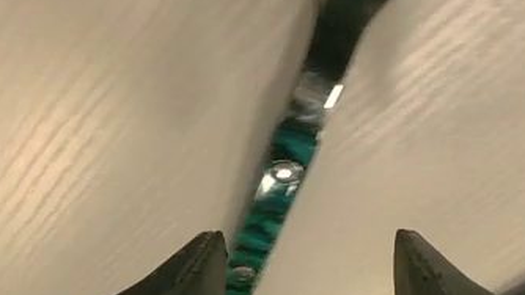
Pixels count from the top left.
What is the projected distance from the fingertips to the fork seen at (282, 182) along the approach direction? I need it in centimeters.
2.0

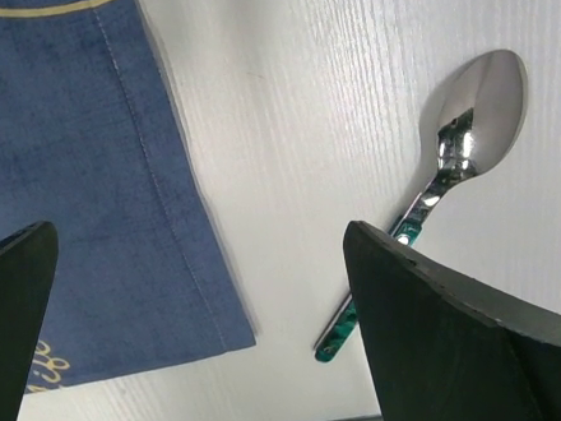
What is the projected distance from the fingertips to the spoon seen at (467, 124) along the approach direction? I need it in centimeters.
9.4

